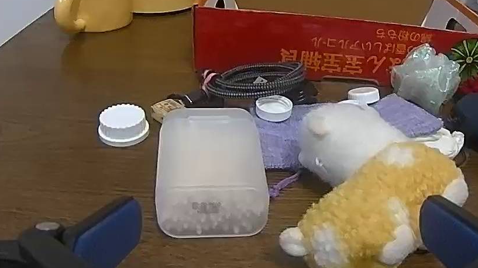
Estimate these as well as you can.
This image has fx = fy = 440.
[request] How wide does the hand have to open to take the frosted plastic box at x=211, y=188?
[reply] That'd be about 0.062 m.
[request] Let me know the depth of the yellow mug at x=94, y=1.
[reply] It's about 0.519 m away.
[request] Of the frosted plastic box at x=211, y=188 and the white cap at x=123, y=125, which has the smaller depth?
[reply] The frosted plastic box is nearer the lens.
